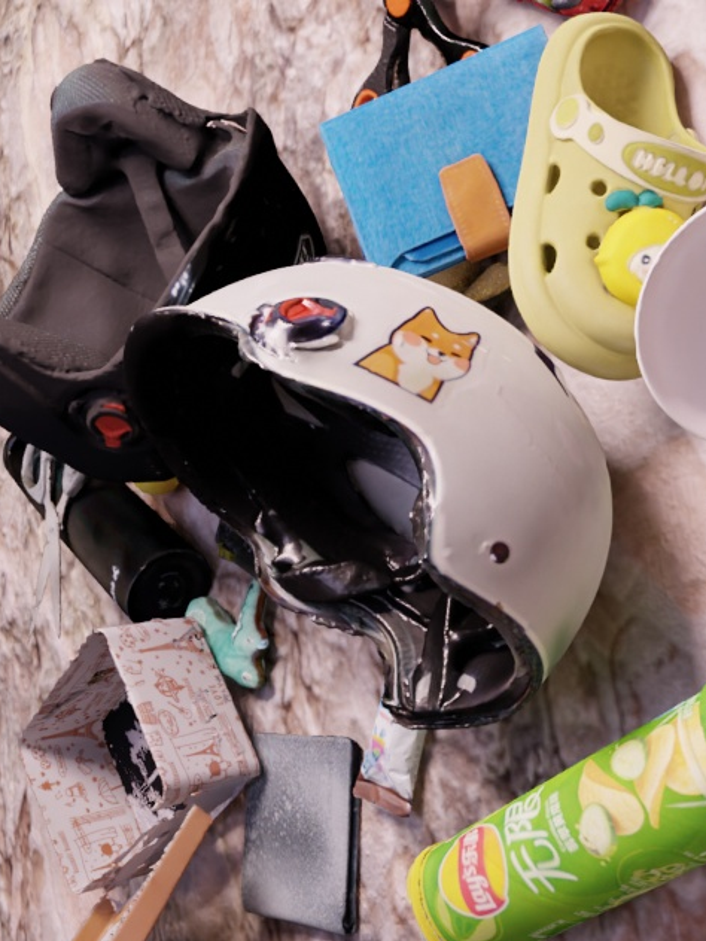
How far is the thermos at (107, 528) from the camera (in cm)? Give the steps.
Edges: (10, 435), (186, 611)
True span across the view: about 19.1 cm
Apparent span = sqrt((186 - 10)^2 + (611 - 435)^2) = 249 px
Focal length: about 1370 px
Depth = focal length * true span / apparent span = 1370 * 19.1 / 249 = 105.1 cm
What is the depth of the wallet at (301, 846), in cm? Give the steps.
Edges: (302, 736), (298, 924)
True span across the view: about 12.0 cm
Apparent span = sqrt((302 - 298)^2 + (924 - 736)^2) = 188 px
Depth = focal length * true span / apparent span = 1370 * 12.0 / 188 = 87.4 cm
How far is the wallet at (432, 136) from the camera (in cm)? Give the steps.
Edges: (321, 139), (547, 38)
True span across the view: about 13.3 cm
Apparent span = sqrt((547 - 321)^2 + (139 - 38)^2) = 248 px
Depth = focal length * true span / apparent span = 1370 * 13.3 / 248 = 73.5 cm
